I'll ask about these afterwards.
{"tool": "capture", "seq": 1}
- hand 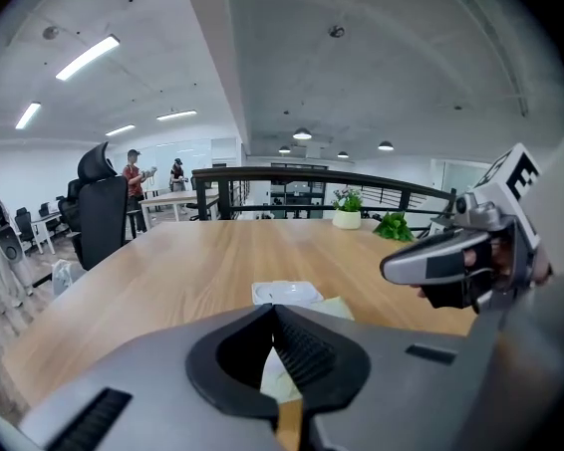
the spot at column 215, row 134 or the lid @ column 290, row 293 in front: the lid @ column 290, row 293
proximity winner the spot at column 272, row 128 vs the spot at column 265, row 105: the spot at column 265, row 105
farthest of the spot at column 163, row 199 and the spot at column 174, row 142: the spot at column 174, row 142
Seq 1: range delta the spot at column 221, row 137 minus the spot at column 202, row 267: 13.3ft
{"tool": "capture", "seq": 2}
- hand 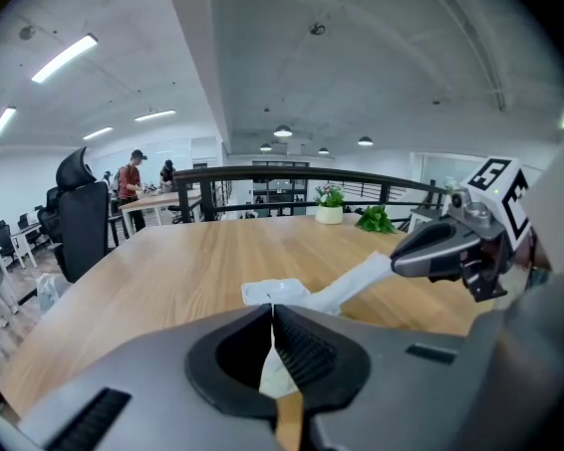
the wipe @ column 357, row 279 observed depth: 0.5ft
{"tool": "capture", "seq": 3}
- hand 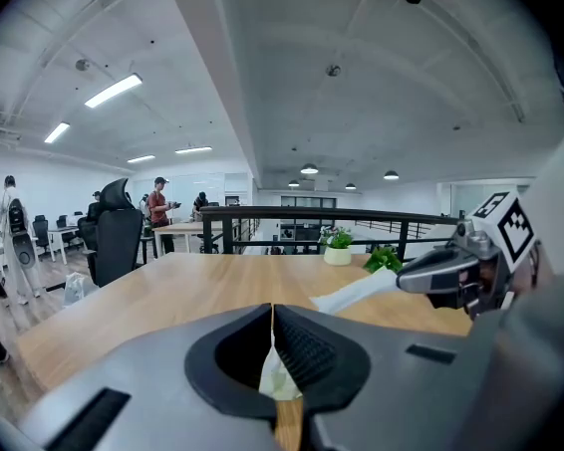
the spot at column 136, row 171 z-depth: 13.2ft
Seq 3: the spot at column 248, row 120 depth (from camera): 5.7ft
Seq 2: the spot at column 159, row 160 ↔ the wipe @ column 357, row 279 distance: 19.3ft
